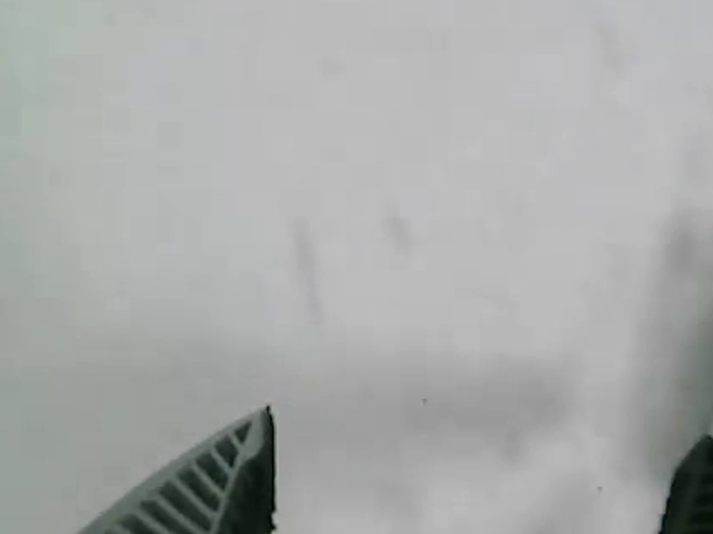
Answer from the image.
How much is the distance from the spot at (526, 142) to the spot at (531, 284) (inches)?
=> About 0.9 in.
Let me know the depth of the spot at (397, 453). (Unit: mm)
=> The depth is 135 mm.
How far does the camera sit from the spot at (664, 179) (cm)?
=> I'd say 12.4 cm.
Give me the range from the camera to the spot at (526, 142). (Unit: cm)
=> 12.4 cm or so.
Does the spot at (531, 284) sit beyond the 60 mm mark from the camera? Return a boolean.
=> True
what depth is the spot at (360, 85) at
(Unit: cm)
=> Somewhere near 12.4 cm.
